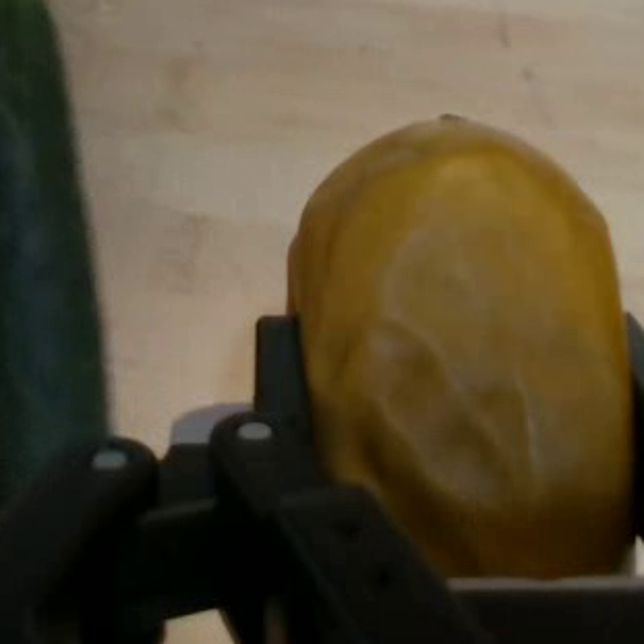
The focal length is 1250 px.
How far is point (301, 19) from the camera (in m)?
0.38
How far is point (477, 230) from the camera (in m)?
0.15
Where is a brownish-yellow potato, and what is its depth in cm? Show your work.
Position in the image: (454, 278)
Endpoints: (306, 369), (623, 333)
Span in pixels = sqrt((623 - 306)**2 + (369 - 333)**2) = 319 px
Real span ~ 3.9 cm
Distance = focal length * real span / span in pixels = 1250 * 3.9 / 319 = 15.3 cm
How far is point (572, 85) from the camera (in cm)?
36.0
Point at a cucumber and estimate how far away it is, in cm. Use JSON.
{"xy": [32, 324], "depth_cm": 32.4}
